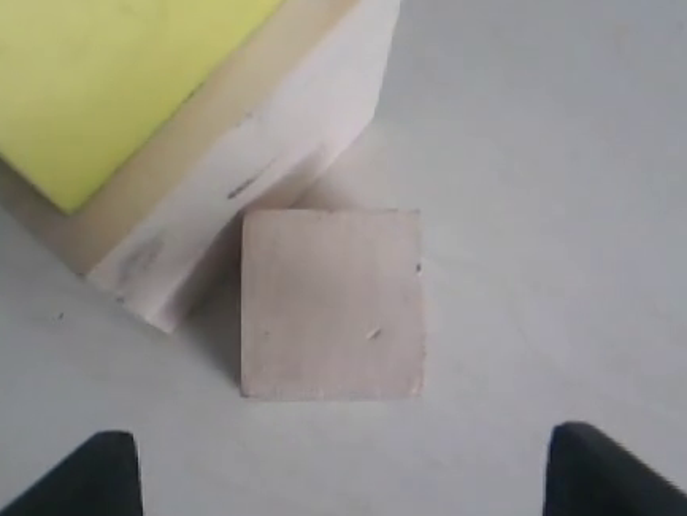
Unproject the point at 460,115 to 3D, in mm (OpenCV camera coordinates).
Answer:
(32, -39, 216)

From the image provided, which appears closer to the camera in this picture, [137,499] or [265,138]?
[137,499]

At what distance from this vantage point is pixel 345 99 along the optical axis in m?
0.174

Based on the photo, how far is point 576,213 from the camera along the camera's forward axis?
0.693 feet

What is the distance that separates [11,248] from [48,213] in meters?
0.089

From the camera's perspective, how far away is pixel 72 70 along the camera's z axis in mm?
95

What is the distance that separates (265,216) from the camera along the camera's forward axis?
0.547ft

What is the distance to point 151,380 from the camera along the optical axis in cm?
19.7

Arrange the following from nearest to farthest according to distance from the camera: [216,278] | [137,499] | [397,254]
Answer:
[137,499], [397,254], [216,278]

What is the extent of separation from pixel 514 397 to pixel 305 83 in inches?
4.04

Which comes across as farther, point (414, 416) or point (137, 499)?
point (414, 416)

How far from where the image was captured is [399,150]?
21.3 cm

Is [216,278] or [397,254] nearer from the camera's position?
[397,254]

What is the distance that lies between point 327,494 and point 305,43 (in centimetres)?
11.3

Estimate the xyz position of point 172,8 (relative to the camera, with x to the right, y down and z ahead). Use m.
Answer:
(-0.023, -0.033, 0.105)

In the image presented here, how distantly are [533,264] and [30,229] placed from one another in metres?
0.131

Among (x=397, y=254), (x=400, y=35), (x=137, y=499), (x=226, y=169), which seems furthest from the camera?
(x=400, y=35)

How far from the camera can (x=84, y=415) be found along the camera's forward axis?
19.5 cm

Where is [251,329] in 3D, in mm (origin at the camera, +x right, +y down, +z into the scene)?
(-19, 15, 161)

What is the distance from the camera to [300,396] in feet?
0.523

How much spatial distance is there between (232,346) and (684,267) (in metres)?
0.121

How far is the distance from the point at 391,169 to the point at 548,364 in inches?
2.59

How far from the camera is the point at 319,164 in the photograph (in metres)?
0.200
